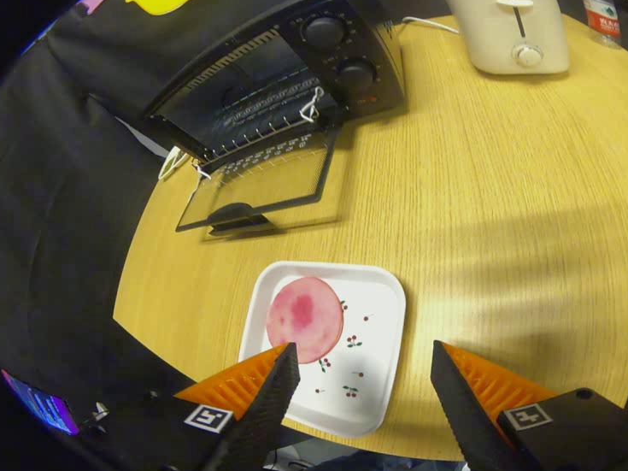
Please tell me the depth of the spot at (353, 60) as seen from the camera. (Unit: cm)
21.2
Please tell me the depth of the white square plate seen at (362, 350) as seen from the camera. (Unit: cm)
18.2
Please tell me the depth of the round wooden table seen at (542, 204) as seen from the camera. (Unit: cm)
15.0
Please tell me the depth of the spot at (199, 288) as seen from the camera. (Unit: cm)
34.0
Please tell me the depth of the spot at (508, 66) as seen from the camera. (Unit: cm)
19.3
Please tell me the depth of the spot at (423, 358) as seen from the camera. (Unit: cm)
16.0
